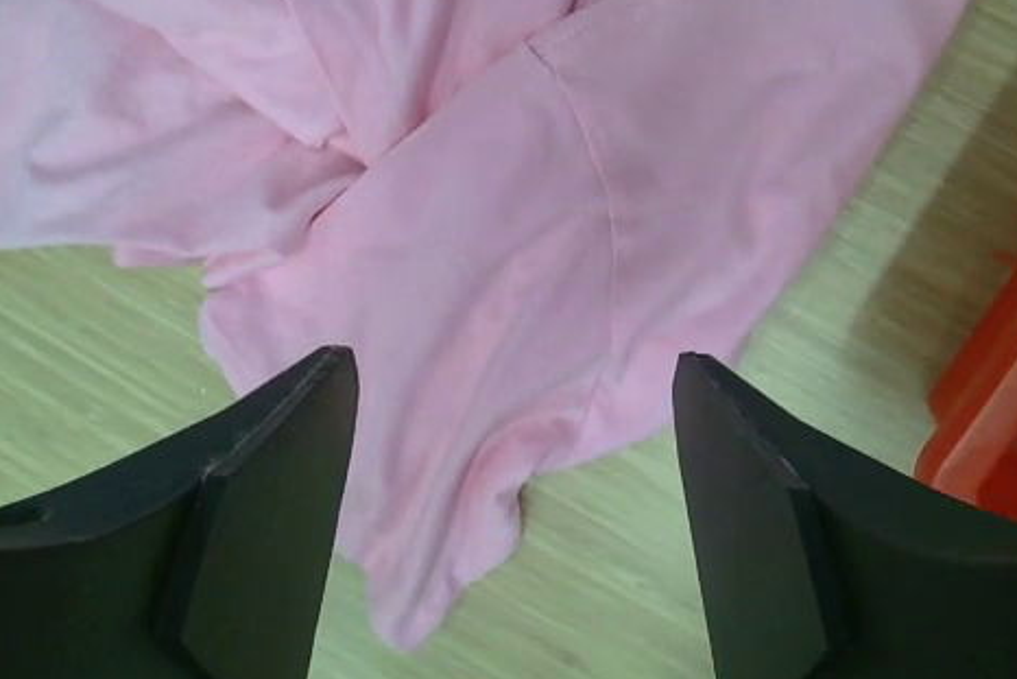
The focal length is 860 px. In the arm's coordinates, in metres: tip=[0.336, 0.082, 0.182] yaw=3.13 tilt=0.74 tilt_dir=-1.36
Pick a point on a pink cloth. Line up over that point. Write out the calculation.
Pink cloth: pixel (505, 57)
Where the gripper would land: (607, 244)
Gap right in the picture ~ -0.035 m
Gap up in the picture ~ 0.065 m
Picture right, in the arm's axes = (cos(yaw), sin(yaw)) = (cos(3.13), sin(3.13)) = (-1.000, 0.012)
Picture up, in the arm's axes = (-sin(yaw), cos(yaw)) = (-0.012, -1.000)
Move = gap right * picture right + gap up * picture up = -0.035 * (-1.000, 0.012) + 0.065 * (-0.012, -1.000) = (0.034, -0.065) m
New position = tip + move = (0.336, 0.082) + (0.034, -0.065) = (0.370, 0.017) m
Distance to move = sqrt(0.034**2 + (-0.065)**2) = 0.073 m
Already lined up (within 0.02 m)? 0.073 >= 0.02, so no
